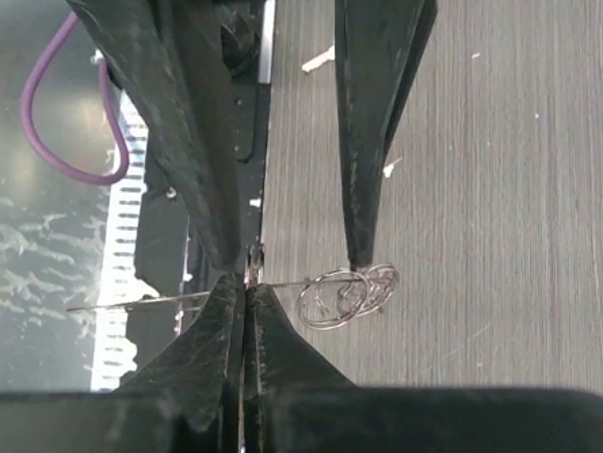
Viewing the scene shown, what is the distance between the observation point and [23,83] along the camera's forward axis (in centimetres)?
50.0

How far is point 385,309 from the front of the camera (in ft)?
1.533

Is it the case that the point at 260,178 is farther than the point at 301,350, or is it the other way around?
the point at 260,178

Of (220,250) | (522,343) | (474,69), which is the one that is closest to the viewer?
(220,250)

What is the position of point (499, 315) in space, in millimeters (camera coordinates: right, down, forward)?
(151, 69, 464)

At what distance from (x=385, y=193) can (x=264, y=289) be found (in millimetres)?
354

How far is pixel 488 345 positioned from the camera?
0.462 m

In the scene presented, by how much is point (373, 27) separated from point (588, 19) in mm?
461

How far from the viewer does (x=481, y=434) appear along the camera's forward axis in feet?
0.113

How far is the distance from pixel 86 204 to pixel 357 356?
25.5 centimetres

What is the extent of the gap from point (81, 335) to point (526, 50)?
0.433m

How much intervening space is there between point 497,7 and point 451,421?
529 millimetres

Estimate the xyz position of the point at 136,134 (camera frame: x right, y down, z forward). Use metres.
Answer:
(-0.141, -0.078, 0.489)

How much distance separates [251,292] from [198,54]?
5.6 cm

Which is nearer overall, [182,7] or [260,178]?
[182,7]

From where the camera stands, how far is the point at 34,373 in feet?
1.514

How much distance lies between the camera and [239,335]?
0.105 meters

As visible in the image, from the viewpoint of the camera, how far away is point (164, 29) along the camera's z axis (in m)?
0.117

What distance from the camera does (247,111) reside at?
0.491 meters

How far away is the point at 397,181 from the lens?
1.580ft

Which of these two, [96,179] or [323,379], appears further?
[96,179]

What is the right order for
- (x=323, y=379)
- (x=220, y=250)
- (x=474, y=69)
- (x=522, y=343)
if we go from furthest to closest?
(x=474, y=69)
(x=522, y=343)
(x=220, y=250)
(x=323, y=379)

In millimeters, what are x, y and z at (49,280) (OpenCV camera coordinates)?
(-210, 45, 473)
